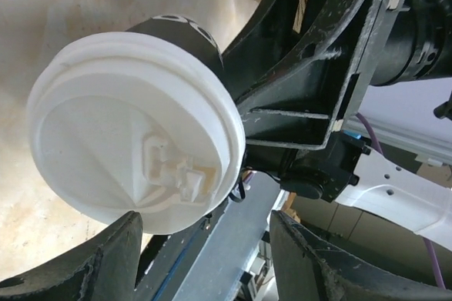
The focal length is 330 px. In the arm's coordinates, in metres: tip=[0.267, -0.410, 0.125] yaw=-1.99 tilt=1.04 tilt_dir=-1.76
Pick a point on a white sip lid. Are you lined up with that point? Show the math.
White sip lid: at (137, 131)
Spot straight below the gripper: (189, 209)
Offset right in the picture ≈ -0.010 m
Offset up in the picture ≈ 0.042 m
Picture right, in the arm's axes = (cos(yaw), sin(yaw)) = (cos(-1.99), sin(-1.99)) = (-0.407, -0.913)
Picture up, in the arm's axes = (-sin(yaw), cos(yaw)) = (0.913, -0.407)
Move = offset right × picture right + offset up × picture up = -0.010 × (-0.407, -0.913) + 0.042 × (0.913, -0.407) = (0.042, -0.008) m
New position = tip + move = (0.267, -0.410) + (0.042, -0.008) = (0.309, -0.418) m
Length of the move = √(0.042² + (-0.008)²) = 0.043 m
Lined up (within 0.02 m)? 0.043 ≥ 0.02, so no
